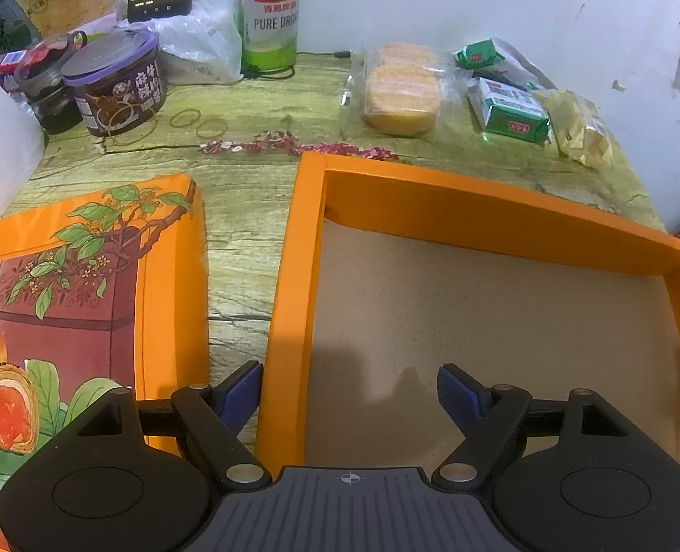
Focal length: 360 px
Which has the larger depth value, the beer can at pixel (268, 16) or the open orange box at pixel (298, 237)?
The beer can lies farther out.
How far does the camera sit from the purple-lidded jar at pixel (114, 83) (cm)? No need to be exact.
Looks like 24 cm.
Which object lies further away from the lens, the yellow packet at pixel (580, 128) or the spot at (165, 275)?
The more distant is the yellow packet at pixel (580, 128).
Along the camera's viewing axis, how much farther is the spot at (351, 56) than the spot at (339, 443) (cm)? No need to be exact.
By about 21 cm.
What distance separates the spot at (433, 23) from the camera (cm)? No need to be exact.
The depth is 34 cm.
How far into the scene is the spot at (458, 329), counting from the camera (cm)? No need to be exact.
Around 22 cm.
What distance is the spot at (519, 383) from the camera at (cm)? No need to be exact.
About 21 cm from the camera.
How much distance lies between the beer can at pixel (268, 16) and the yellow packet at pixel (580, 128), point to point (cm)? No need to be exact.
About 35 cm, straight-line.
